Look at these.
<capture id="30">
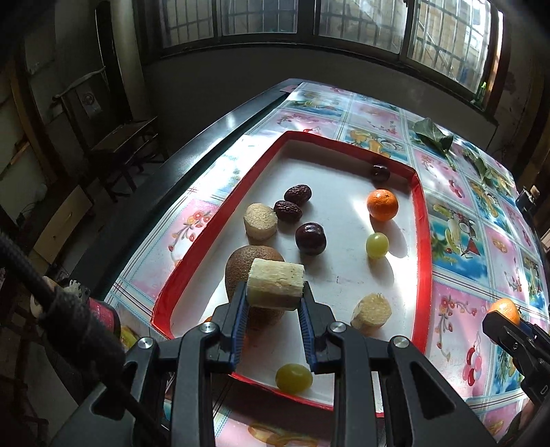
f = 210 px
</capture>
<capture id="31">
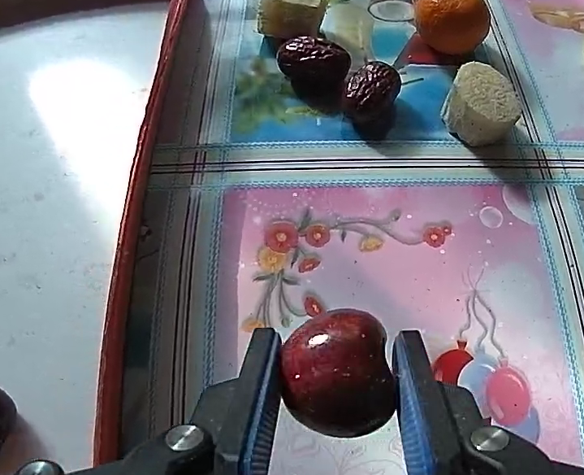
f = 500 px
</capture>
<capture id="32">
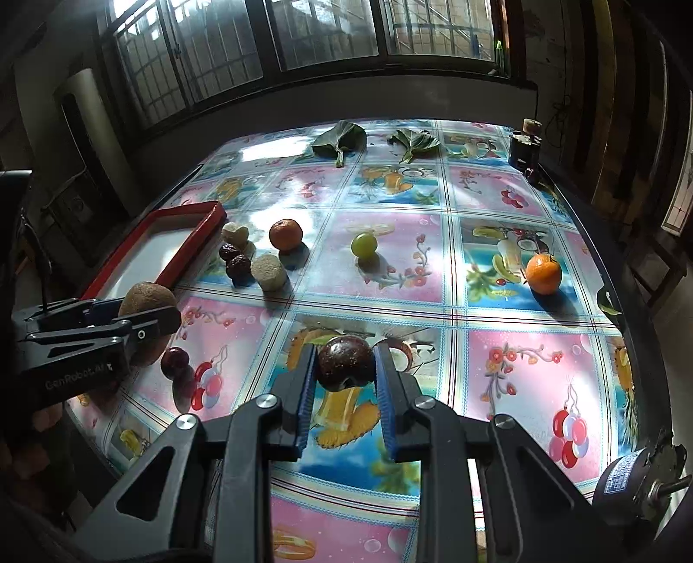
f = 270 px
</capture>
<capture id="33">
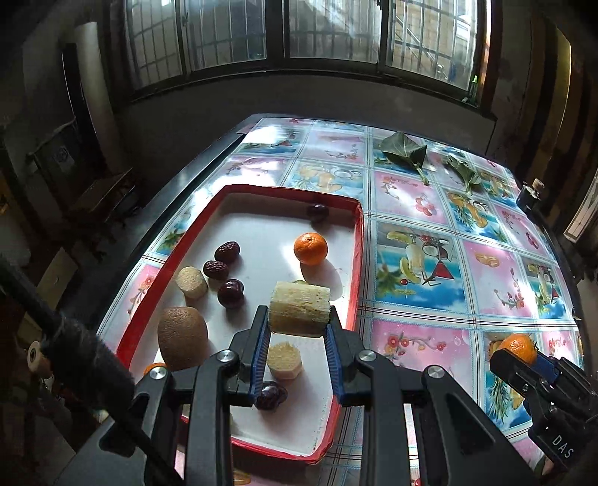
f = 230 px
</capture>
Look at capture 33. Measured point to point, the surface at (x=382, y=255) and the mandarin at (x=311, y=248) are 10 cm apart.
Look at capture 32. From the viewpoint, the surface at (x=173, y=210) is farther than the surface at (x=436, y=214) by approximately 9 cm.
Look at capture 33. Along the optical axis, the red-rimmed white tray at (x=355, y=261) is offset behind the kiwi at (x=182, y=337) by 7 cm.
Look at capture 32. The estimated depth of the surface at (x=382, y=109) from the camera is 108 cm.
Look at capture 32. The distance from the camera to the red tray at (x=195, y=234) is 30 cm.
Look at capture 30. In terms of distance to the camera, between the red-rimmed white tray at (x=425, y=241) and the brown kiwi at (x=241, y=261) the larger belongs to the red-rimmed white tray.
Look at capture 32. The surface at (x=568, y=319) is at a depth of 17 cm.
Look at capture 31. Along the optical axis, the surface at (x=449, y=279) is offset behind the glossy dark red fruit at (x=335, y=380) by 6 cm.
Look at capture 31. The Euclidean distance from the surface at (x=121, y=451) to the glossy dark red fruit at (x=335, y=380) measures 9 cm.
